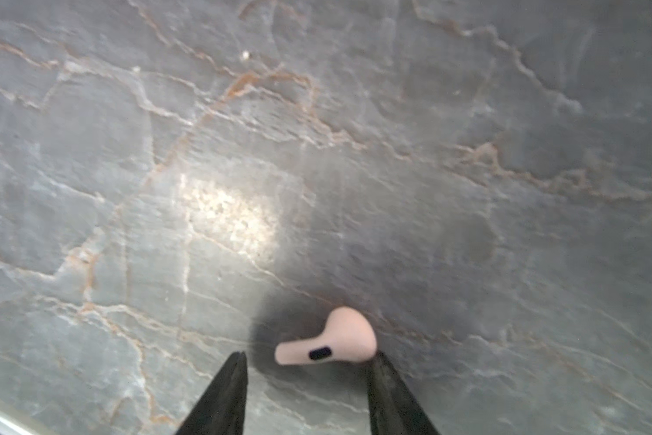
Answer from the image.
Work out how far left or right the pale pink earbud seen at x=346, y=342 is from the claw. right 13 millimetres
